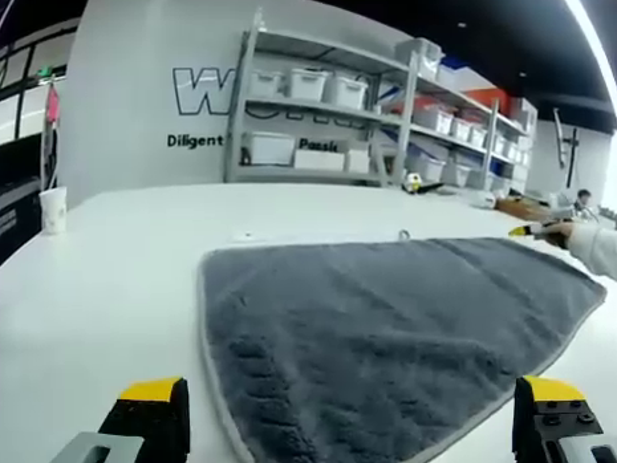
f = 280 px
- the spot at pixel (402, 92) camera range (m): 2.9
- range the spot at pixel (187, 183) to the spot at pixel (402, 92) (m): 2.5
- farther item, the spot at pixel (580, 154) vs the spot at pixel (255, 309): spot at pixel (580, 154)
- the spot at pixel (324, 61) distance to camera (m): 2.5
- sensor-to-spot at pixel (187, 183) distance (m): 2.4
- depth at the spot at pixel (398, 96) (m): 2.9
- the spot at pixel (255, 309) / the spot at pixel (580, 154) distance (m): 6.6
